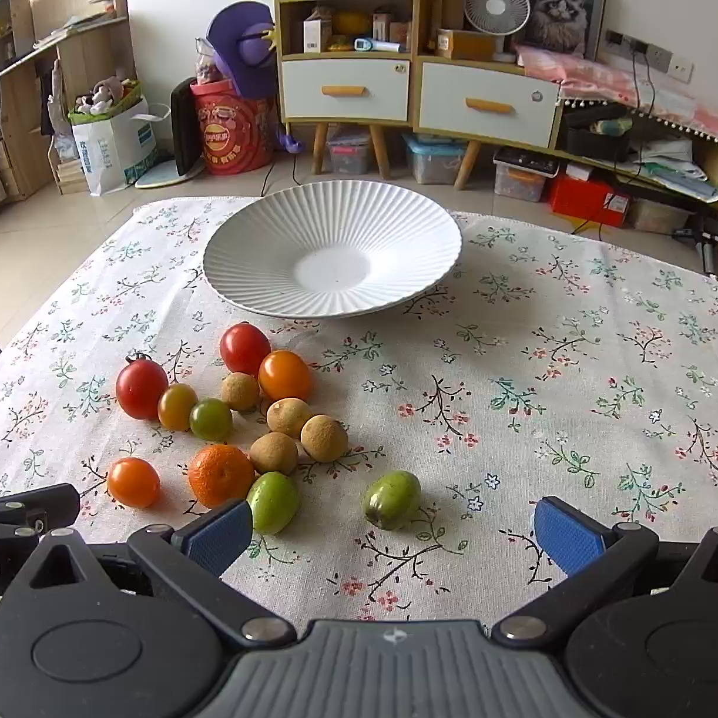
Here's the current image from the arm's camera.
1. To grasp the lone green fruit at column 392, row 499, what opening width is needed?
3.3 cm.
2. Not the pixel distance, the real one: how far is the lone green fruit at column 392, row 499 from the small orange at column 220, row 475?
8.9 cm.
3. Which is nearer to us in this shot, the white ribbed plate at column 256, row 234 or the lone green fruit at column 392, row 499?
The lone green fruit.
